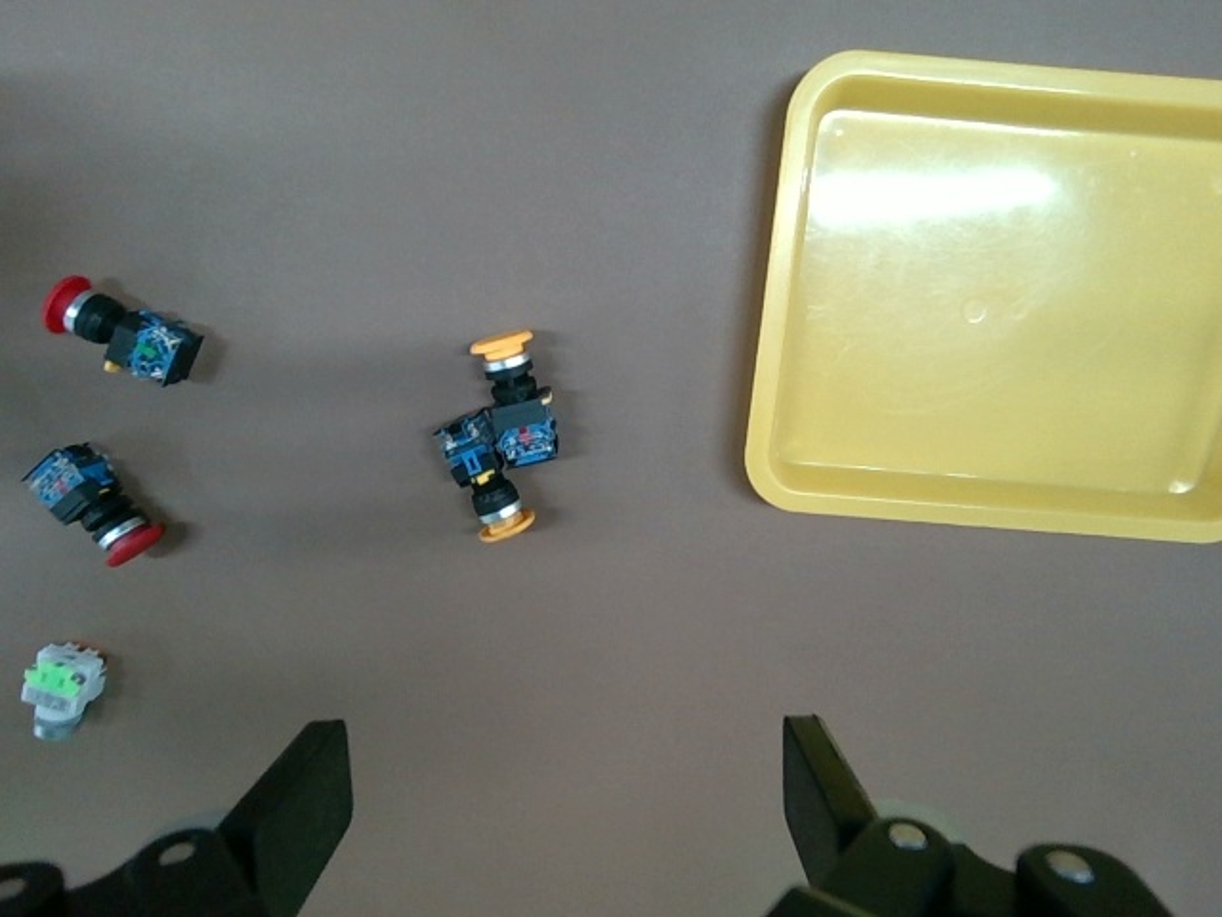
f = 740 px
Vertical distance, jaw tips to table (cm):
32.5
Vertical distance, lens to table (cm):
46.9
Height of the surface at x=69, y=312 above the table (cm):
2.4
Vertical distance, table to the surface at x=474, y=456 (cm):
3.3
